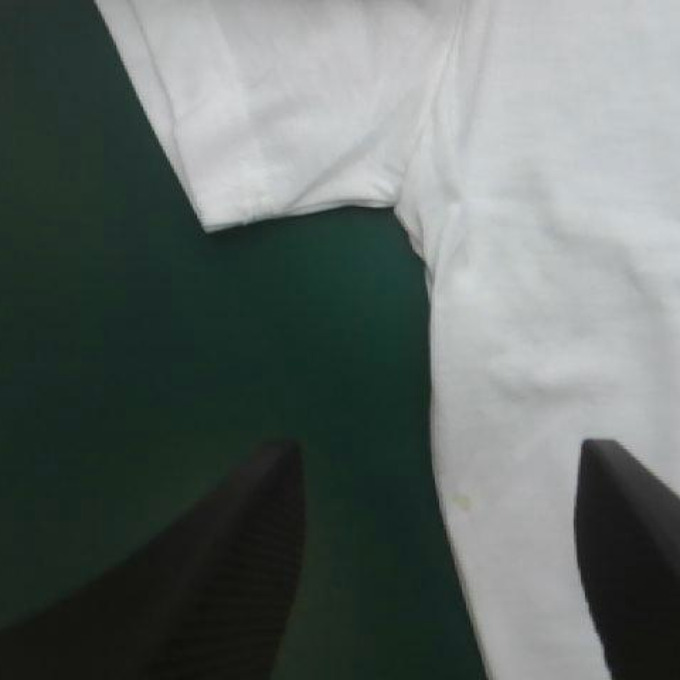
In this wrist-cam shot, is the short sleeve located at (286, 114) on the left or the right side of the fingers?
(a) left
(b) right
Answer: a
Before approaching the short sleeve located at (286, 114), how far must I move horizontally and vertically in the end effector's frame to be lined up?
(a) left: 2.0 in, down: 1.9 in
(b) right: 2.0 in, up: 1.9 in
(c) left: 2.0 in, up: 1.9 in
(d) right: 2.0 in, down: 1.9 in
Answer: c
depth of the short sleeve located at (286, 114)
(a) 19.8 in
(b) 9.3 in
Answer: b
